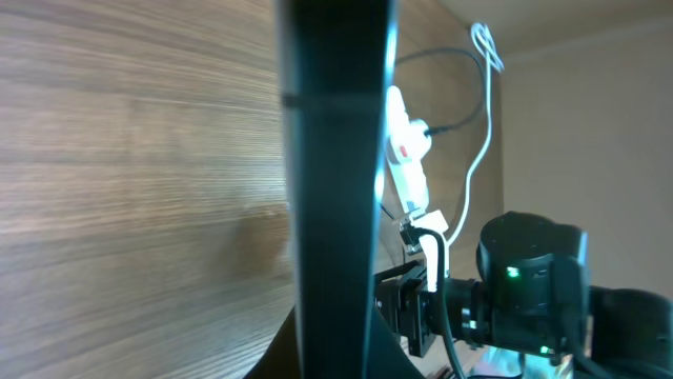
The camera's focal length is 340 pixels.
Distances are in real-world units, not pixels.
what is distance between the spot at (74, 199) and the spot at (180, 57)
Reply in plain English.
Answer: 0.143 m
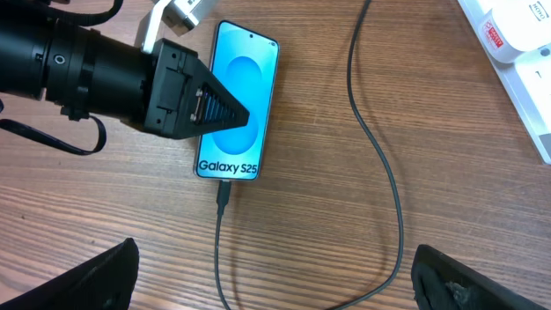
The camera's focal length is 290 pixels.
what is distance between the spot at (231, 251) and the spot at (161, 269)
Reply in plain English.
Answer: 0.084 m
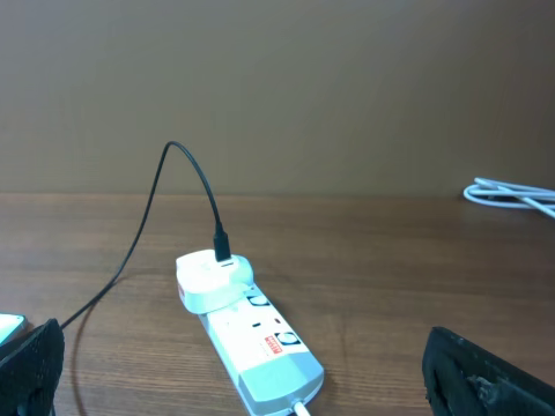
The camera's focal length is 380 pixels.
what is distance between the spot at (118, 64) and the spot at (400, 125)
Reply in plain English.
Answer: 0.445 m
